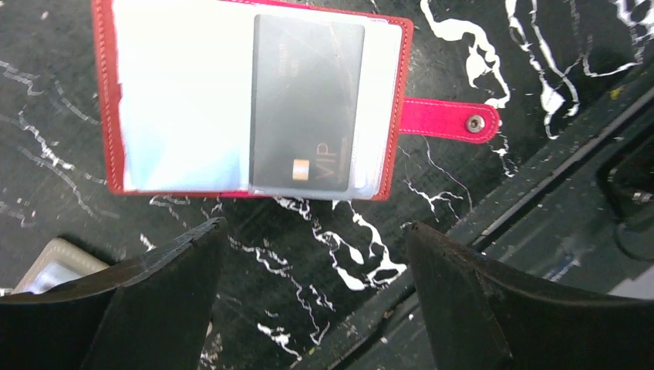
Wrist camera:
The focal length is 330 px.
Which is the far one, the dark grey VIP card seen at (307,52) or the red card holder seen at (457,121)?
The red card holder
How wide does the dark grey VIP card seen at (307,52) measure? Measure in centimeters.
5.3cm
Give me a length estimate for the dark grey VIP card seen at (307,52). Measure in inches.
3.3in
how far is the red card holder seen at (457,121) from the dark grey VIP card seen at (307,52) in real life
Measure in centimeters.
9.2cm
